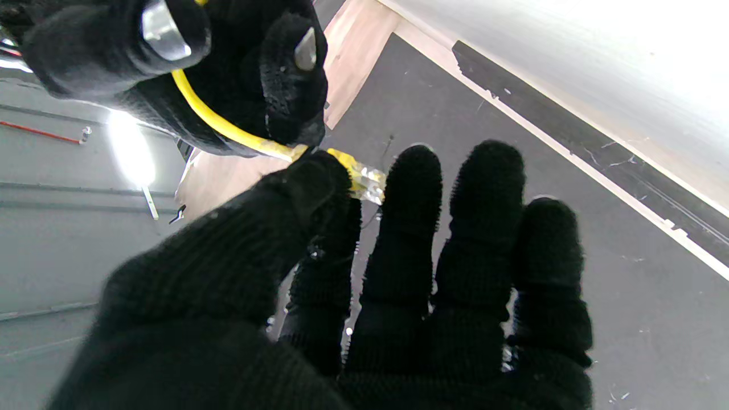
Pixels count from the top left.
In this photo, does the spot at (410,261) lie less than 20 cm from the point the shot was taken from? True or false? true
In this photo, does the spot at (92,179) lie less than 440 cm from the point the shot was taken from? True or false? true
In this photo, does the spot at (189,39) lie less than 5 cm from the point the shot was taken from? True or false? false
